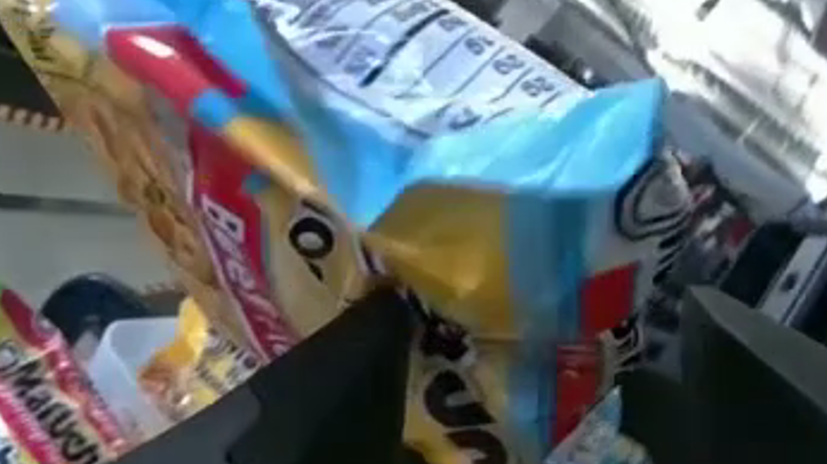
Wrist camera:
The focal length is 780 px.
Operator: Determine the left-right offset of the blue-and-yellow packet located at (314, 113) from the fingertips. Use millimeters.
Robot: left 32 mm
